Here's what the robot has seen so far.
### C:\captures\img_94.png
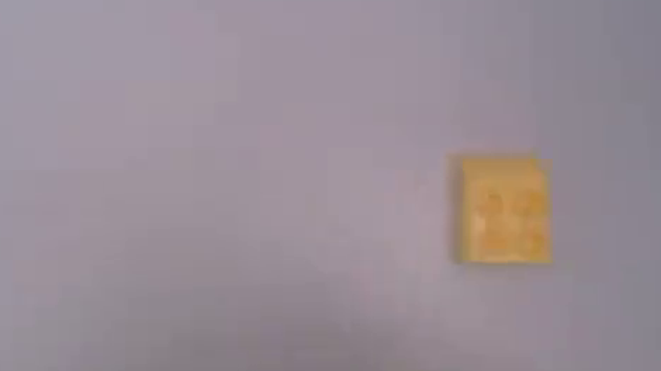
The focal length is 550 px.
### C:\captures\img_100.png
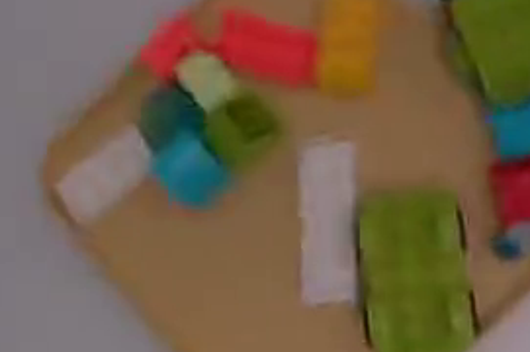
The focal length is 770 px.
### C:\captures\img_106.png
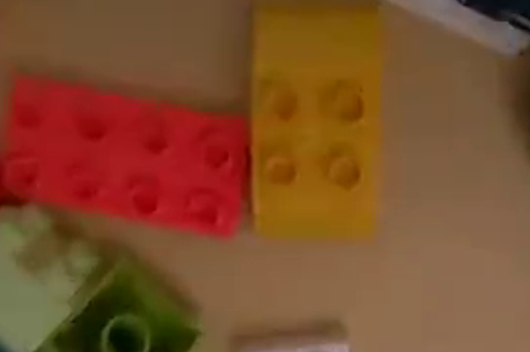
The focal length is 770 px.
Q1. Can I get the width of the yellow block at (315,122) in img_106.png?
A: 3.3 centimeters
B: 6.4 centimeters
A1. A

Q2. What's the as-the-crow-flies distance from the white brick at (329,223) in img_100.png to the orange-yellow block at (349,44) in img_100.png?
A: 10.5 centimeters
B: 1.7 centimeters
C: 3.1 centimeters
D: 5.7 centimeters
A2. A

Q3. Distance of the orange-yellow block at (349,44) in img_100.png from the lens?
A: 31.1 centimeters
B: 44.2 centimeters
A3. B

